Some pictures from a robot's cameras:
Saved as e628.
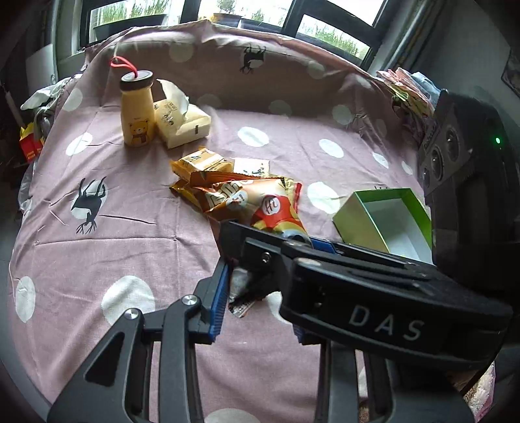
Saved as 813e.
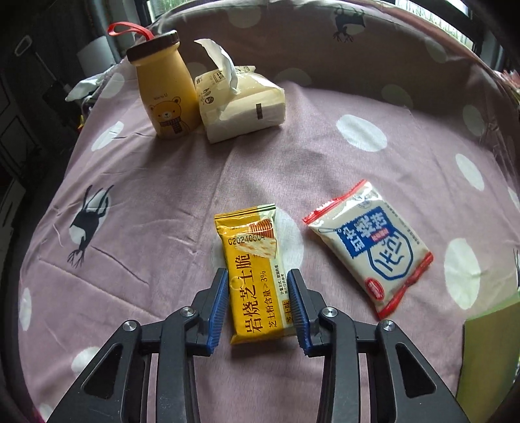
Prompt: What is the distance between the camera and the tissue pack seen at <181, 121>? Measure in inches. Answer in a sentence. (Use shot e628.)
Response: The depth is 11.8 in.

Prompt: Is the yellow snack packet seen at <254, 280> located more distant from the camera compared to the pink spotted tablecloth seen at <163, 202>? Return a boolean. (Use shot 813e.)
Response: false

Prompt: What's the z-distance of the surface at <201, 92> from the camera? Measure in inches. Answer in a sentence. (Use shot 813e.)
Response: It's about 7.4 in away.

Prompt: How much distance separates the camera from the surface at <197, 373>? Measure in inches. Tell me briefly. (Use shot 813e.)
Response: 4.0 in.

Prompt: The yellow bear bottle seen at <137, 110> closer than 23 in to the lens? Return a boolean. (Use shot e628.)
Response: true

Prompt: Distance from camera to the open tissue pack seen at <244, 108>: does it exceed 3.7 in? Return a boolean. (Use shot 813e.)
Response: true

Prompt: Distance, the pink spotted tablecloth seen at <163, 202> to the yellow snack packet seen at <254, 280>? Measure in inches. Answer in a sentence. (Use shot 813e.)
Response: They're about 4.6 in apart.

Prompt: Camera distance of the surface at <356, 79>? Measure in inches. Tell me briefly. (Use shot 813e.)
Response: Depth: 10.3 in.

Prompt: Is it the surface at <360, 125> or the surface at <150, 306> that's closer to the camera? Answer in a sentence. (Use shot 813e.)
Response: The surface at <150, 306> is closest.

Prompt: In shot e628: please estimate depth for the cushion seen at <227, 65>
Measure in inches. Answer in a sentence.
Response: Its depth is about 16.4 in.

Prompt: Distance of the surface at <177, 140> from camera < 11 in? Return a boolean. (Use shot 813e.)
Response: true

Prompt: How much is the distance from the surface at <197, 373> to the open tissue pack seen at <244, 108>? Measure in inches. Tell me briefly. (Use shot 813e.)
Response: Around 9.0 in.

